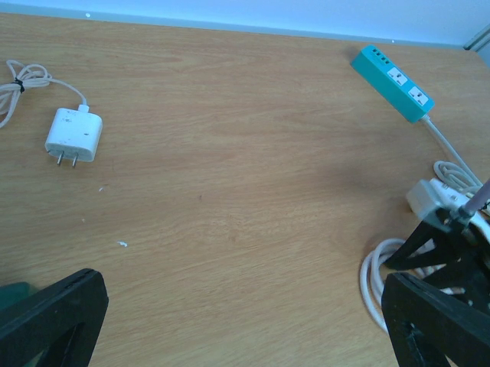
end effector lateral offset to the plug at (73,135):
Left 16.6 centimetres
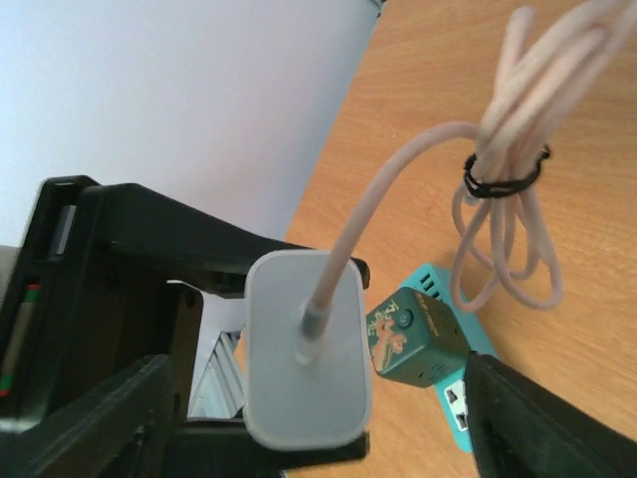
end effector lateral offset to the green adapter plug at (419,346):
Right 7.1 centimetres
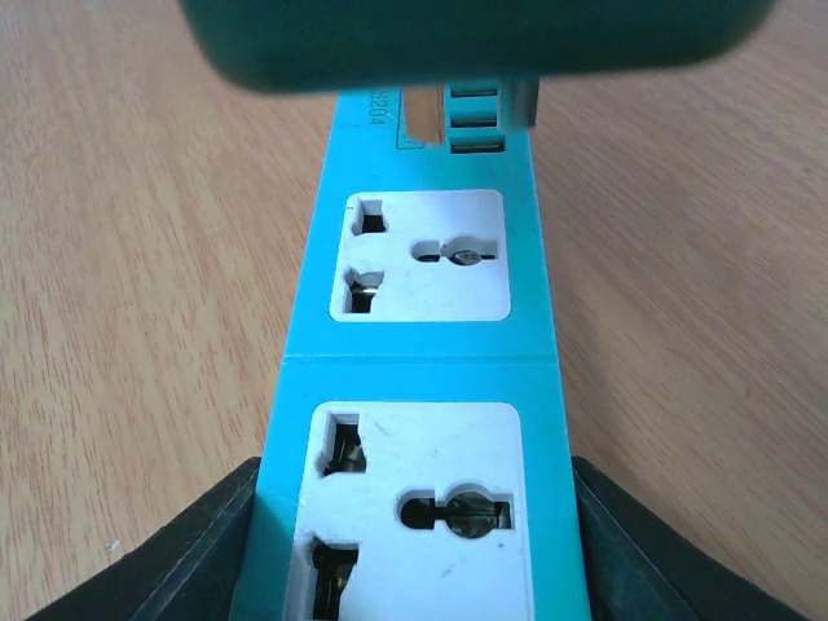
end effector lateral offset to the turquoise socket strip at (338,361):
Left 1.3 centimetres
